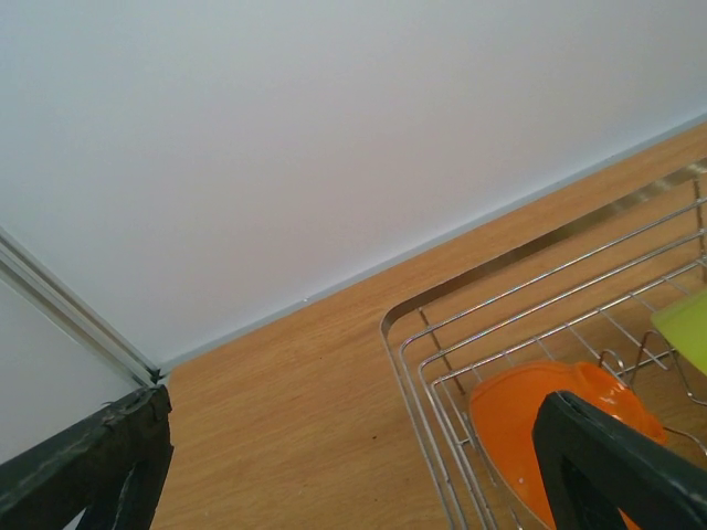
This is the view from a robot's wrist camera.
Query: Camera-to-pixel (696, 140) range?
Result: Close to 0.510 meters.
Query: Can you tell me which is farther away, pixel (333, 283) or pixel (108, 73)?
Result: Farther: pixel (333, 283)
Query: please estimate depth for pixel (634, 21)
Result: I'd say 0.475 meters.
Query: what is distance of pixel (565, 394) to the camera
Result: Maybe 0.086 meters.
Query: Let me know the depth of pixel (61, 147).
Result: Close to 0.454 meters.
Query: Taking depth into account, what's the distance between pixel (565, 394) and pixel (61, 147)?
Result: Estimated: 0.528 meters.
